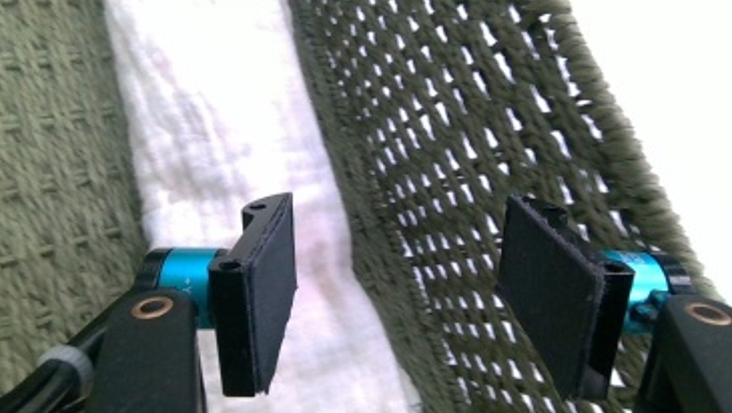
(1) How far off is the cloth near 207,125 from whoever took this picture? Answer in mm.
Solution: Estimated at 153 mm.
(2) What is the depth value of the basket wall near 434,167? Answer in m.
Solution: Depth: 0.171 m.
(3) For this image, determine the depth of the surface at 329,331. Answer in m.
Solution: Depth: 0.153 m.
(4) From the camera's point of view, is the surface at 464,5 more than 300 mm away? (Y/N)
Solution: N
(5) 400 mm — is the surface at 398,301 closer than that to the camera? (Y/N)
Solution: Y
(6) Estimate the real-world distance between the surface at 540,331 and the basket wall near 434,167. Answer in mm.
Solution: 94 mm or so.
